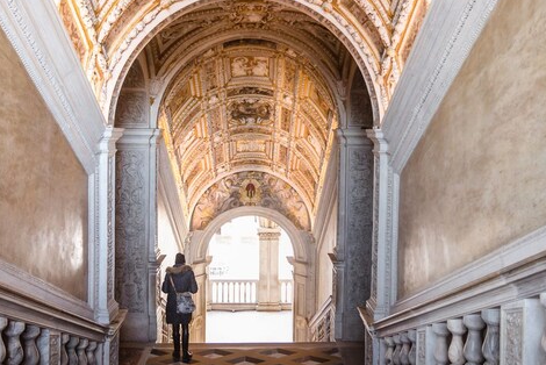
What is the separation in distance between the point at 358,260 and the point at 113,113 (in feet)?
19.1

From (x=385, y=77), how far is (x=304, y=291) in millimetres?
15558

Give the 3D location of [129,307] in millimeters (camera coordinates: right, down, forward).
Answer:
(-2584, 2236, 13178)

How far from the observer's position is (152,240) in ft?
44.3

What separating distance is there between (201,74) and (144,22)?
6854mm

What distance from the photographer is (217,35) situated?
43.2 ft

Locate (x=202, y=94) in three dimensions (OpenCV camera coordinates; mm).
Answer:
(-1629, -2035, 16597)

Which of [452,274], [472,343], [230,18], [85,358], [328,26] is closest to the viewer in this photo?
[472,343]

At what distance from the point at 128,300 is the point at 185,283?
2.77 metres

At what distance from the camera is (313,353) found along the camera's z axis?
37.4 feet

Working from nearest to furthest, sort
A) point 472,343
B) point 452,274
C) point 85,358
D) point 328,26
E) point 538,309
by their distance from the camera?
point 538,309
point 472,343
point 452,274
point 85,358
point 328,26

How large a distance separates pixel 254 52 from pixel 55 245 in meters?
8.85

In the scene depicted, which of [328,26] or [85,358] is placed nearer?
[85,358]

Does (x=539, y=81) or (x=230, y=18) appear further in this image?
(x=230, y=18)

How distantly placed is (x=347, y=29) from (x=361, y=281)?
559 centimetres

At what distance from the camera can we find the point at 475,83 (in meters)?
5.10

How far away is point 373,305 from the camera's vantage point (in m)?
9.55

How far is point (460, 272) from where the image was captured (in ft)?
17.6

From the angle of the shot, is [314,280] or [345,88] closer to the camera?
[345,88]

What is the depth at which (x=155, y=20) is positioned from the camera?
29.0 ft

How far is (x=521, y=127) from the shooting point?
4.16 m

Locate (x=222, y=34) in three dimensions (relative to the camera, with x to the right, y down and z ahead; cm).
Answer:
(-93, -274, 1316)

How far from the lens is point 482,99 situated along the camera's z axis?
492 centimetres
